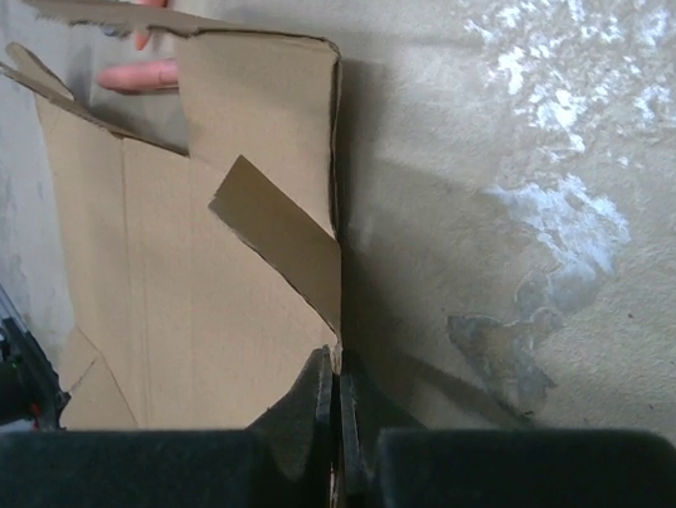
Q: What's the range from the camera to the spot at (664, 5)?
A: 0.093 m.
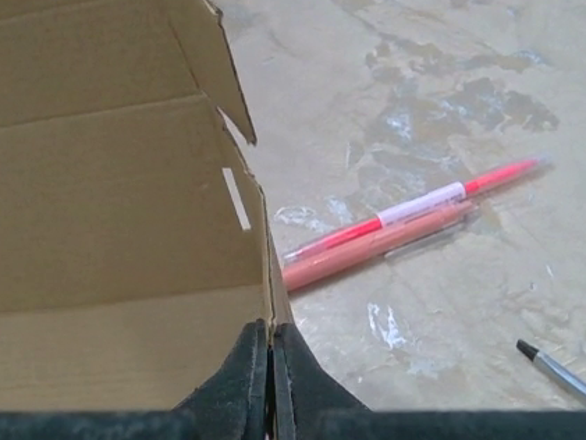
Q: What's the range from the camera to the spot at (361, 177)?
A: 0.337 m.
